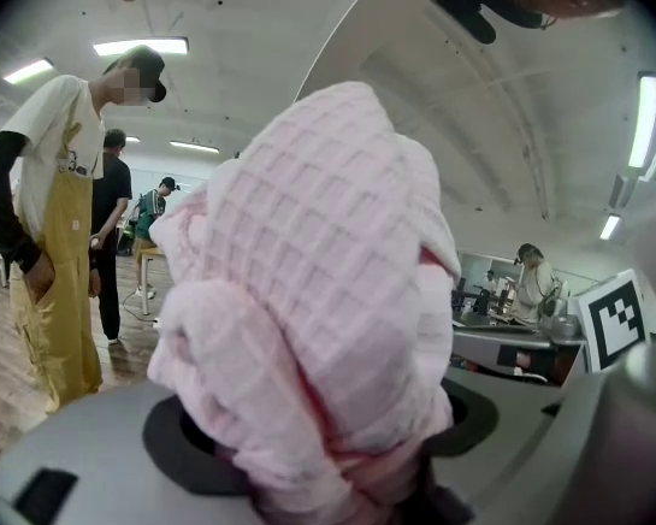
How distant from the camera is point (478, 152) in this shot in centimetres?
259.6

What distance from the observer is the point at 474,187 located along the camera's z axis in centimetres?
377.4

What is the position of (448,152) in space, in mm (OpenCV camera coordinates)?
(2413, -2270, 2983)

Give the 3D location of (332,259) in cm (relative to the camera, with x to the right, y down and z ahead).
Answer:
(0.2, -0.1, 5.7)

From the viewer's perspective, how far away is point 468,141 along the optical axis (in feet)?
8.05

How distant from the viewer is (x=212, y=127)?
3.29 meters

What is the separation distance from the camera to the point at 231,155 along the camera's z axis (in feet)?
13.90

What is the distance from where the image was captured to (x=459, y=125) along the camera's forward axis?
2.21 metres

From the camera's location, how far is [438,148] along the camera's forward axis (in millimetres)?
2995

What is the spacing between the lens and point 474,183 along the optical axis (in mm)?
3630

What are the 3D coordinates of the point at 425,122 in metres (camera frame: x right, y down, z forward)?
(1.632, -2.409, 2.447)

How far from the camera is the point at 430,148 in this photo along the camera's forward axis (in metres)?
3.10
